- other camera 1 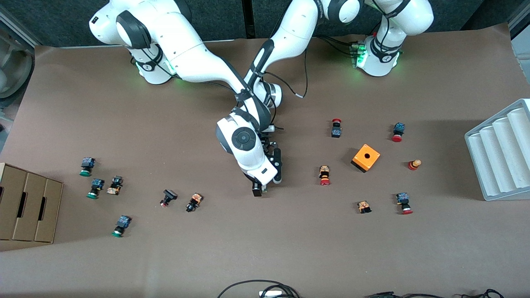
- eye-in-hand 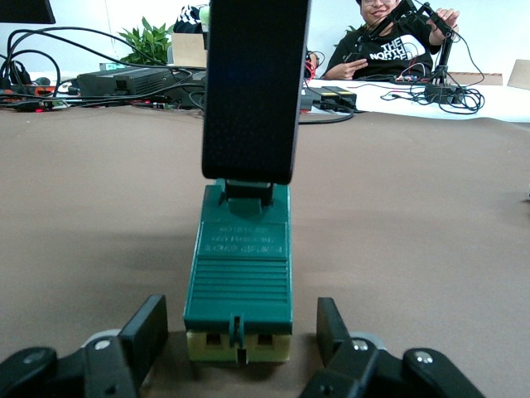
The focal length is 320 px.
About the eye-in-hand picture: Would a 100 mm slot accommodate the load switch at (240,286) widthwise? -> Yep.
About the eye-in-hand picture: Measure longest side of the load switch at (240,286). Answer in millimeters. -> Best guess, 81 mm.
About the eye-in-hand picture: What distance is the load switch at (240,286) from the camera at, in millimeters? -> About 138 mm from the camera.
